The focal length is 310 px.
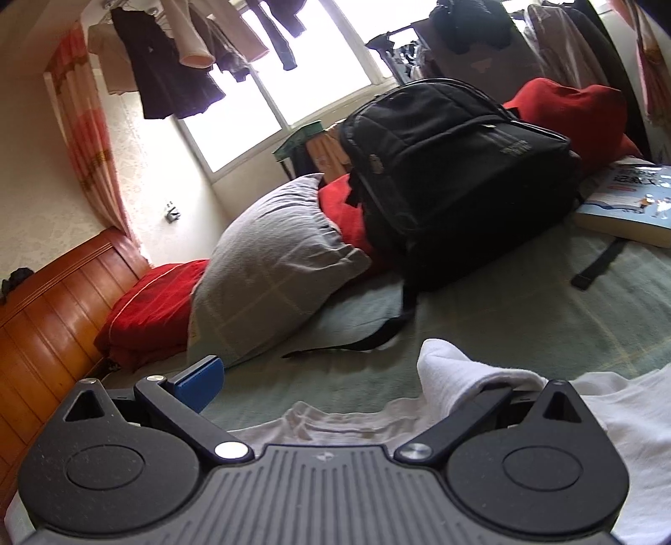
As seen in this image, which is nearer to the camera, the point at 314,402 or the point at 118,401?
the point at 118,401

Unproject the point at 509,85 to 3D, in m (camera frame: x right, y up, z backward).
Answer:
(0.921, 1.015, -1.109)

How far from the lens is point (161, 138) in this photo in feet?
6.647

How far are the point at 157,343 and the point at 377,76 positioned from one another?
2176mm

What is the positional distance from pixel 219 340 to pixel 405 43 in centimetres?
171.1

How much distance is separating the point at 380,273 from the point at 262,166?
2043 mm

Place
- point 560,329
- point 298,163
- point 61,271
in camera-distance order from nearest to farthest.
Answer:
point 560,329, point 61,271, point 298,163

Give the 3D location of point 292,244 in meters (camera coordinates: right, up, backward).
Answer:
(-0.060, 0.082, -0.574)

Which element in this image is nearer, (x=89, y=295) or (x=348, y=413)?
(x=348, y=413)

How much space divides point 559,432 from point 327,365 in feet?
1.286

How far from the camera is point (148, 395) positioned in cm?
7.3

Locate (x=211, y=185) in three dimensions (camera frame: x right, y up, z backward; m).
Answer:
(-0.979, 0.882, -2.464)

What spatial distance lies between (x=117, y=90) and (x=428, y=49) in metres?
1.649

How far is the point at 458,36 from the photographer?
3.331 ft

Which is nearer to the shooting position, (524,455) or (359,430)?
(524,455)

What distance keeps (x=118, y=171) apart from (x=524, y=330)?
216.7cm

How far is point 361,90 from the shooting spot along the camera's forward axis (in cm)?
190.7

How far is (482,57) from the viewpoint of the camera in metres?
1.073

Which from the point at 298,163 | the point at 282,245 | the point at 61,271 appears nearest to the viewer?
the point at 282,245

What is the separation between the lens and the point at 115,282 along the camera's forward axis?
128.2 cm

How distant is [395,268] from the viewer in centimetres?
46.3

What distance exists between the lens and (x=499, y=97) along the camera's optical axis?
1155 millimetres

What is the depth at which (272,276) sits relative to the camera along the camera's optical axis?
21.65 inches
